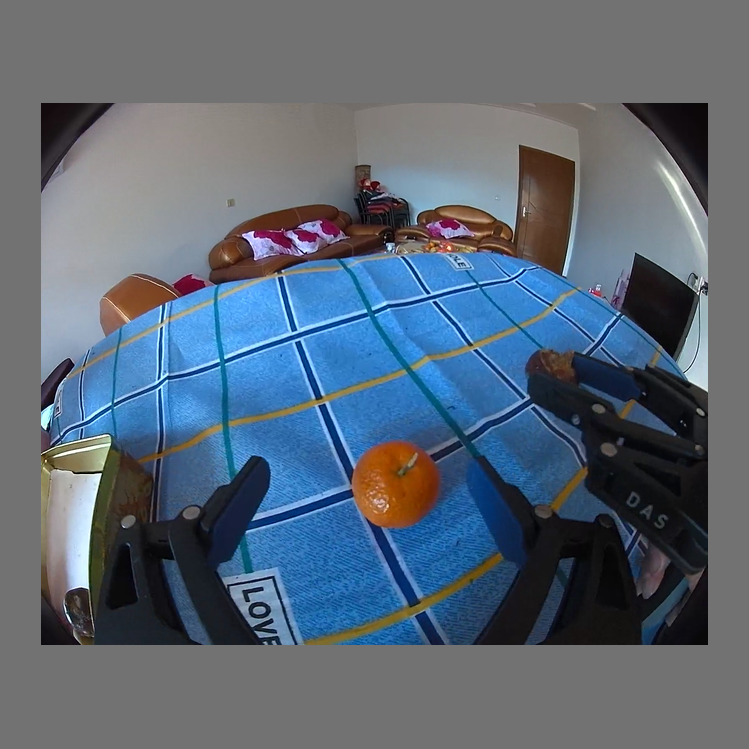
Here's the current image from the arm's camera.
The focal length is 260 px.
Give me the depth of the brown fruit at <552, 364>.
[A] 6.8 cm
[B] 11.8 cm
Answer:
[B] 11.8 cm
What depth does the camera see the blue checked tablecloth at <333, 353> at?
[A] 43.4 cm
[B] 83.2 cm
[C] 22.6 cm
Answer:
[C] 22.6 cm
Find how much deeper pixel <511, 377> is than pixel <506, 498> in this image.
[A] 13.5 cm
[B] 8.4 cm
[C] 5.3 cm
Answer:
[A] 13.5 cm
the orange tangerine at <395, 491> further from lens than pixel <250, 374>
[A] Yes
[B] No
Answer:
[B] No
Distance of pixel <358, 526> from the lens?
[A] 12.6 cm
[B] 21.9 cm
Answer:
[A] 12.6 cm
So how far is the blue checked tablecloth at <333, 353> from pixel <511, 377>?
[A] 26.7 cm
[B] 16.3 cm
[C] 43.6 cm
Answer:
[B] 16.3 cm
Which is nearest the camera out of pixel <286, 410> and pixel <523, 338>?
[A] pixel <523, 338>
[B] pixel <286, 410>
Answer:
[B] pixel <286, 410>
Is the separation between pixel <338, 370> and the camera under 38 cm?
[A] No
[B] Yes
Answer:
[B] Yes
